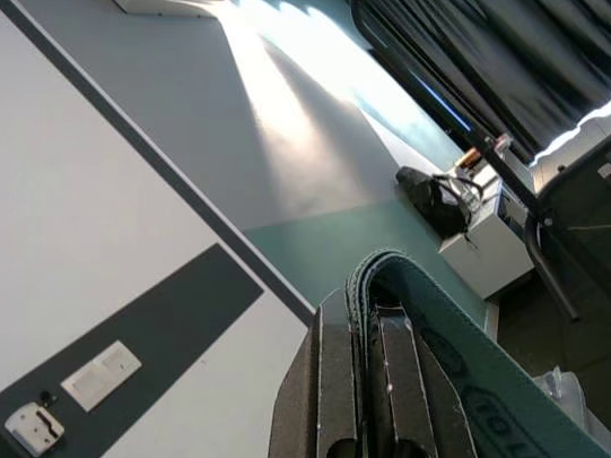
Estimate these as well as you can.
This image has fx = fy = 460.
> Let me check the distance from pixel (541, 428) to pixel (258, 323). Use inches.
About 45.7 inches apart.
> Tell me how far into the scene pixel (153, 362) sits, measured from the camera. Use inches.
It's roughly 39.1 inches from the lens.
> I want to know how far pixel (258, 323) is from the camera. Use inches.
Depth: 48.9 inches.
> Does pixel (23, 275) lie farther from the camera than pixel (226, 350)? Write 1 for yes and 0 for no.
0
